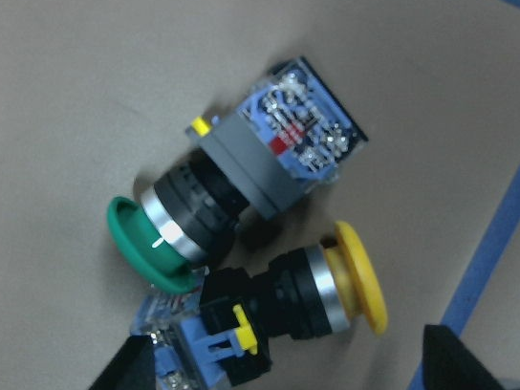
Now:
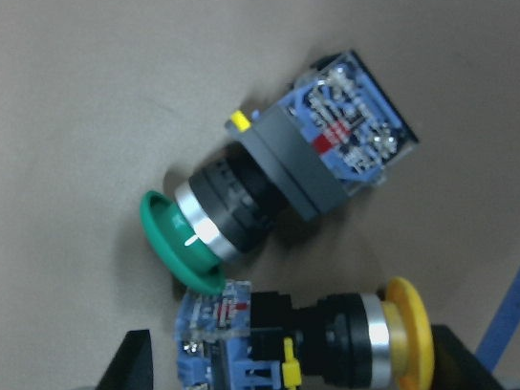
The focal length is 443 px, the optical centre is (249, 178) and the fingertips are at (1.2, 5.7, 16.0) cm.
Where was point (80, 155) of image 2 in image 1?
[46, 155]
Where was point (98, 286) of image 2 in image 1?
[67, 286]
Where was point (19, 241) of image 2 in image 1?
out of view
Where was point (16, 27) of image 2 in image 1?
out of view
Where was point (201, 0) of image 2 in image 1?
[164, 7]
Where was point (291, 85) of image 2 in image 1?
[248, 90]
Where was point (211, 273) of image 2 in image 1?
[179, 274]
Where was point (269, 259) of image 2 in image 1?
[235, 259]
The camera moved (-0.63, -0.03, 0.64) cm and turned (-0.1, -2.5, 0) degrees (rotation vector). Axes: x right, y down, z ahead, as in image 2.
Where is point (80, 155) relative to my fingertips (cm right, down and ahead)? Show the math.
In image 1: (46, 155)
Lens distortion: small
With the camera's turn undone = (46, 155) rotated by (0.1, 2.5, 0) degrees = (69, 155)
Shift in x = 69 - 80 = -11 px
Pixels from centre = 69 - 249 = -180 px
Depth = (focal length * move right - pixels from centre * move ahead) / shift = (443 * (-0.63) - (-180) * 0.64) / (-11) = (-279.09 - (-115.2)) / (-11) = -163.89 / (-11) = 14.9 cm
Right of the camera = (x - centre x) * depth / focal length = (80 - 249) * 14.9 / 443 = -5.7 cm
Down from the camera = (y - centre y) * depth / focal length = (155 - 178) * 14.9 / 443 = -0.8 cm
Offset = (right, down, depth) - fingertips = (-5.7, -0.8, 14.9) - (1.2, 5.7, 16.0) = (-6.9, -6.5, -1.1) cm
Would the fingertips close on that exact spot? no
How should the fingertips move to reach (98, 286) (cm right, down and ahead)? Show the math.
In image 1: (67, 286)
Lens distortion: small
With the camera's turn undone = (67, 286) rotated by (0.1, 2.5, 0) degrees = (89, 283)
Shift in x = 89 - 98 = -9 px, too small to triangulate
Depth: about 16.7 cm
Right of the camera = (x - centre x) * depth / focal length = (98 - 249) * 16.7 / 443 = -5.7 cm
Down from the camera = (y - centre y) * depth / focal length = (286 - 178) * 16.7 / 443 = 4.1 cm
Offset = (right, down, depth) - fingertips = (-5.7, 4.1, 16.7) - (1.2, 5.7, 16.0) = (-6.9, -1.6, 0.7) cm
Would the fingertips close on that exact spot? no
